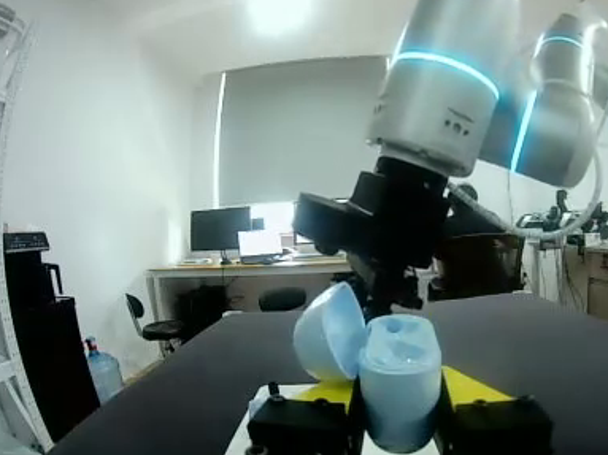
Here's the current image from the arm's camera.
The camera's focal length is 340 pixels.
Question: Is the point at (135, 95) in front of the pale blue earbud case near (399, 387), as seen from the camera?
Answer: no

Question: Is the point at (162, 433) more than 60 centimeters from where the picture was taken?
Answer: no

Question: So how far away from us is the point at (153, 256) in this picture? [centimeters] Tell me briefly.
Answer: 238.9 centimeters or so.

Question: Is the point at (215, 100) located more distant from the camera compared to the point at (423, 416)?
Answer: yes

